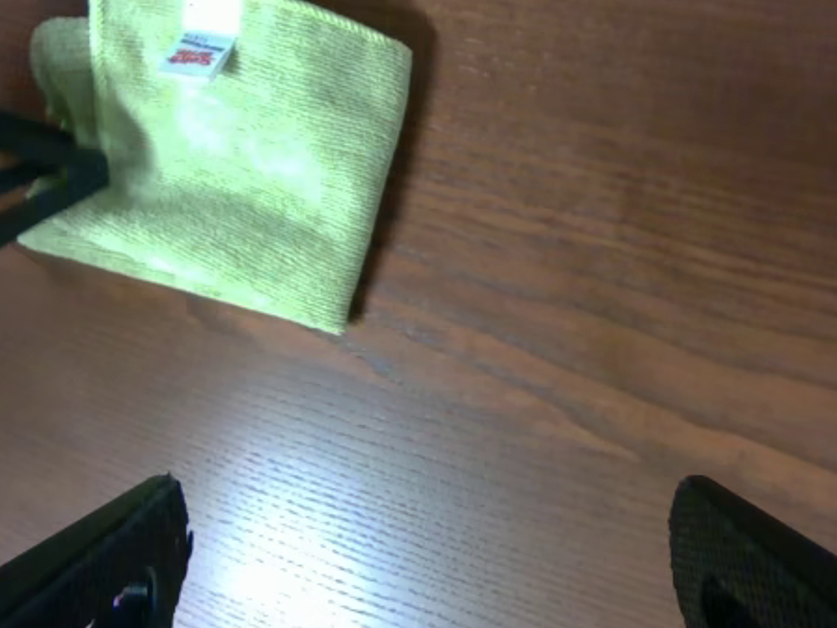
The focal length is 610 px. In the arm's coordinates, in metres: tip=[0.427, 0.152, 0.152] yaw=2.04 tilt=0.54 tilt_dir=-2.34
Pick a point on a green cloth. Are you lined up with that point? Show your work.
Green cloth: pixel (232, 213)
Where the gripper would land: (494, 417)
Error right in the image ≈ -0.107 m
Error up in the image ≈ 0.085 m
Image right, in the arm's axes = (cos(yaw), sin(yaw)) = (cos(2.04), sin(2.04)) = (-0.452, 0.892)
Image up, in the arm's axes = (-sin(yaw), cos(yaw)) = (-0.892, -0.452)
Move = error right × image right + error up × image up = -0.107 × (-0.452, 0.892) + 0.085 × (-0.892, -0.452) = (-0.027, -0.134) m
Goal = tip + move = (0.427, 0.152) + (-0.027, -0.134) = (0.400, 0.018) m
Length of the move = √((-0.027)² + (-0.134)²) = 0.137 m
Lined up (within 0.02 m)? 0.137 ≥ 0.02, so no
